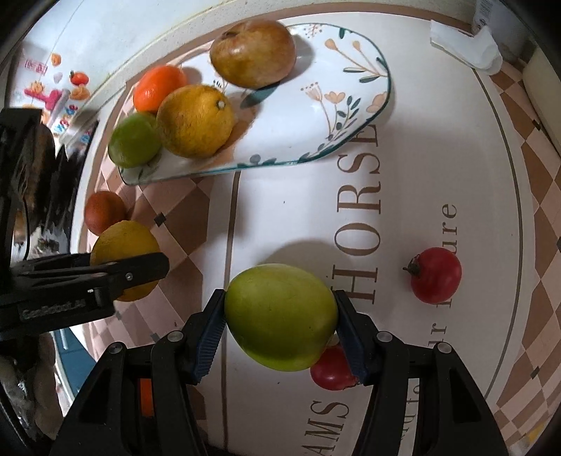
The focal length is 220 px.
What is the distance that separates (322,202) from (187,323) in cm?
10.5

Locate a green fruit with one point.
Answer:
[281,316]

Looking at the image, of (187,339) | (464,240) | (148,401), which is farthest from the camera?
(148,401)

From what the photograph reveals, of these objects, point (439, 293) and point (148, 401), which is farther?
point (148, 401)

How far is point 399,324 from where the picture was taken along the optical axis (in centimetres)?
11.3

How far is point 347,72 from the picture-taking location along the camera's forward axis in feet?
0.41

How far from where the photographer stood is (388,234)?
121 millimetres

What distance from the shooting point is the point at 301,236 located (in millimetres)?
139

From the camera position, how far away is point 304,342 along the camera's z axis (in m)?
0.08

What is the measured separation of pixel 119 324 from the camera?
20.3 cm

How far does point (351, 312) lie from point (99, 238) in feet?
0.55

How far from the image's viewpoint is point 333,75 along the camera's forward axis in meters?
0.13

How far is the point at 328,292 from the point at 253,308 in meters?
0.03

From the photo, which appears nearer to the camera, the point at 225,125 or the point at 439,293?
the point at 439,293

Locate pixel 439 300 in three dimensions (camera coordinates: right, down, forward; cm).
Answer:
(8.7, 3.4, 9.1)

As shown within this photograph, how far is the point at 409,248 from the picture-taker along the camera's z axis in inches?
4.56

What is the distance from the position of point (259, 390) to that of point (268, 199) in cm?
14.6

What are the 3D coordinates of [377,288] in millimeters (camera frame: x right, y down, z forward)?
(59, 31, 120)
